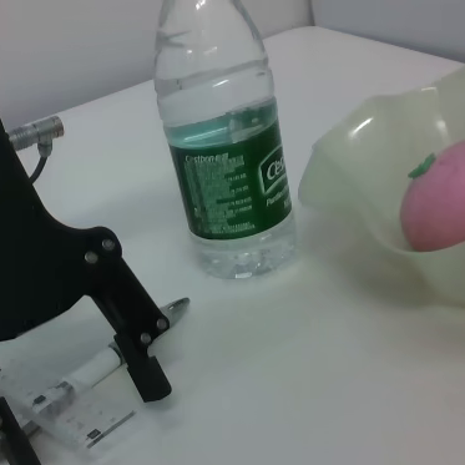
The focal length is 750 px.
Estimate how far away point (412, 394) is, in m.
0.32
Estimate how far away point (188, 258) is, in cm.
46.2
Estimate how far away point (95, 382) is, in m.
0.38
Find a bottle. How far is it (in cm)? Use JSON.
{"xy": [227, 137], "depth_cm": 37.9}
